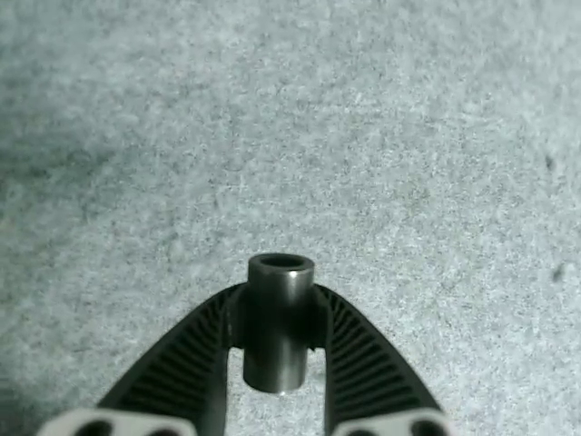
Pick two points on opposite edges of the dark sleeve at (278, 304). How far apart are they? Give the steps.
True size ≈ 4.1 cm
Edges: (275, 393), (280, 254)
Apparent size = √((280 − 275)² + (393 − 254)²) = 139 px
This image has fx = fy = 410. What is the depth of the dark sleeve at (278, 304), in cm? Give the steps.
Depth = focal length × true size / apparent size = 410 × 4.1 / 139 = 12.1 cm
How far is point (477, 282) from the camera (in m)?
0.284
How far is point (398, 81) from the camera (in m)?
0.270
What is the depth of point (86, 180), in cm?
22.0
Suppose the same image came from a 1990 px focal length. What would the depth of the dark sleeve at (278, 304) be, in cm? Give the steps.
Depth = focal length × true size / apparent size = 1990 × 4.1 / 139 = 58.7 cm
